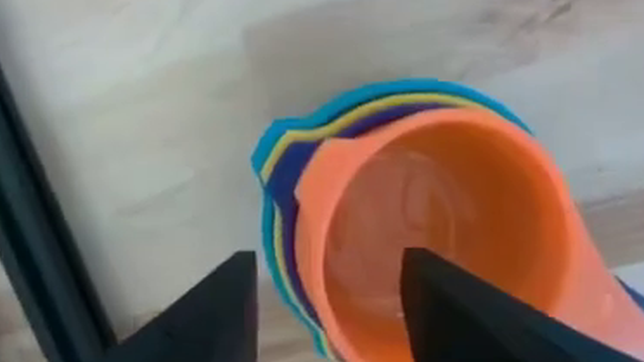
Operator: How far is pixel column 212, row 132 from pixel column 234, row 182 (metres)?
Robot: 0.022 metres
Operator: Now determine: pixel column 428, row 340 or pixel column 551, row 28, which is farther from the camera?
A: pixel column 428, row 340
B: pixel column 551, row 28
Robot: B: pixel column 551, row 28
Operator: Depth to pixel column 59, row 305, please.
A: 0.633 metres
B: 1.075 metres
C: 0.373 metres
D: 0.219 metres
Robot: D: 0.219 metres
